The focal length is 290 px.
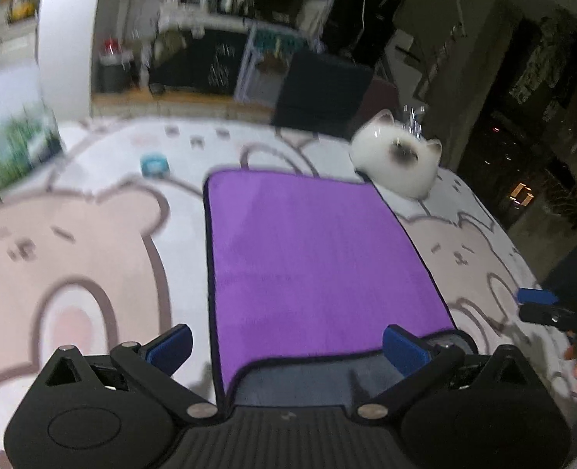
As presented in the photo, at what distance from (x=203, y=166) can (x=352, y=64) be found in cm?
98.7

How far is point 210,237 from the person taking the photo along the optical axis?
301 millimetres

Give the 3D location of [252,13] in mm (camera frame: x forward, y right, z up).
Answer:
(1529, -239, 1513)

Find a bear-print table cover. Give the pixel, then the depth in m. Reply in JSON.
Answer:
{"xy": [75, 248], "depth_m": 0.237}

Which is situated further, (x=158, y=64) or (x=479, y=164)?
(x=479, y=164)

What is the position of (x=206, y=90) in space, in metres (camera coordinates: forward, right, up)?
(1.785, -0.563, 1.014)

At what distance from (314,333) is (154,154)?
1.081 feet

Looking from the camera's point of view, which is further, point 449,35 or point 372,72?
point 449,35

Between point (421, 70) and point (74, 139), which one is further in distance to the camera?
point (421, 70)

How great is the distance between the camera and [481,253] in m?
0.475

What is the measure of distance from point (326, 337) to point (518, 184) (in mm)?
2901

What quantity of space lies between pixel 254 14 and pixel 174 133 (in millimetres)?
1760

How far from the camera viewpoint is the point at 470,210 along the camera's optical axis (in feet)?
1.947

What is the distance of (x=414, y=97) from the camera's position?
2.067m

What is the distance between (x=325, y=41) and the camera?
158.6 cm

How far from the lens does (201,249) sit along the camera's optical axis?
28.8 cm

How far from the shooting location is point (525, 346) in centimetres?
33.5

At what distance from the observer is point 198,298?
24.9cm
